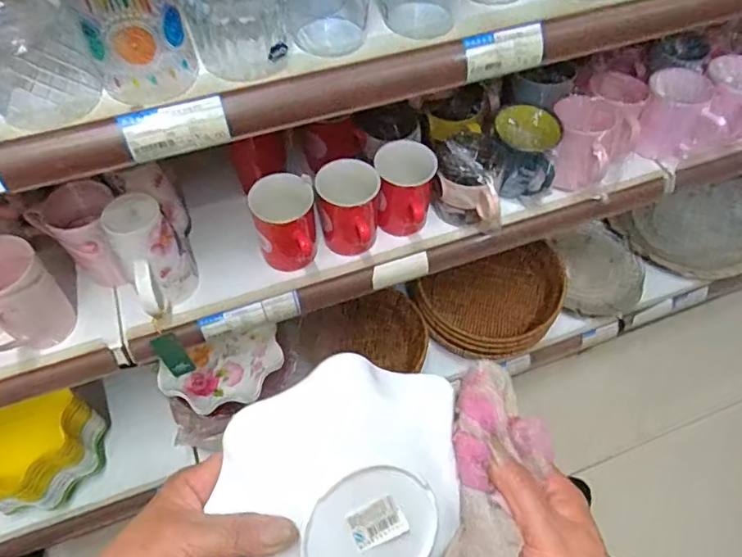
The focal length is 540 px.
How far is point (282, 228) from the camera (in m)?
0.634
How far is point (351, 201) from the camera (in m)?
0.645
